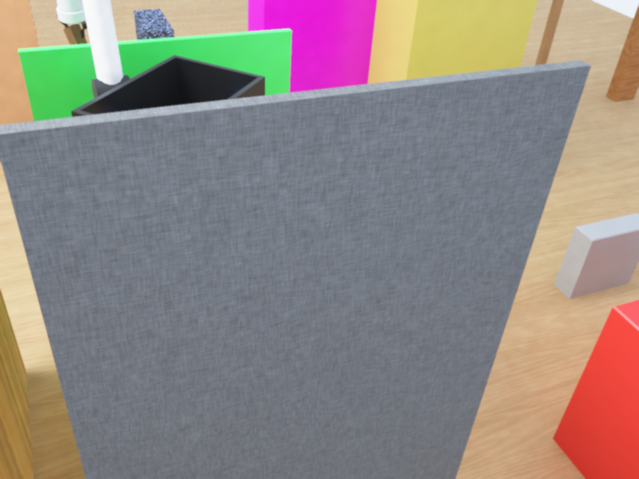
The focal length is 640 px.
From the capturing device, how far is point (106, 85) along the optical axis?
1.52 m

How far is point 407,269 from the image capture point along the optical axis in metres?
0.97

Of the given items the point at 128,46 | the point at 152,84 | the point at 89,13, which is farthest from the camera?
the point at 128,46

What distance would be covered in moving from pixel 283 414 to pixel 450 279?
0.35 metres

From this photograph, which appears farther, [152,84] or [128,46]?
[128,46]

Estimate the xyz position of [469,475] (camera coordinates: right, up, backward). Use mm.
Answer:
(430, -678, -1841)

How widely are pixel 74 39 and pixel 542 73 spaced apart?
59.90 inches

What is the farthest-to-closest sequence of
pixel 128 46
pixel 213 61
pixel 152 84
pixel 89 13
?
1. pixel 213 61
2. pixel 128 46
3. pixel 152 84
4. pixel 89 13

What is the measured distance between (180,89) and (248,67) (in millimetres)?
303

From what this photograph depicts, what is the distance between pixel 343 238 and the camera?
87.9 cm

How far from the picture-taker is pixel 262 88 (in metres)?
1.56

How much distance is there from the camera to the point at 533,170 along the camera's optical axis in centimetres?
95.1

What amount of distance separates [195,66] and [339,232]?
0.92 m

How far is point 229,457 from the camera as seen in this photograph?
107.0cm

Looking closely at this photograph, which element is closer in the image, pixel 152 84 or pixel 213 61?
pixel 152 84

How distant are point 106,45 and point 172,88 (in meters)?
0.20

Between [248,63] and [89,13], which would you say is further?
[248,63]

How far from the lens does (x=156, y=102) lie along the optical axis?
62.80 inches

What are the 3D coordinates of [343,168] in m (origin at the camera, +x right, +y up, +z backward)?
(0.030, 0.090, -0.808)

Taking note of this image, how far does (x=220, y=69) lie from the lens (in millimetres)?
1581

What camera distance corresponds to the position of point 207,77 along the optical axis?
1611mm

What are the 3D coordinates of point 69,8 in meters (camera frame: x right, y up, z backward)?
(-0.715, 0.662, -1.836)

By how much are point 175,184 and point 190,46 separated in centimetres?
118.4
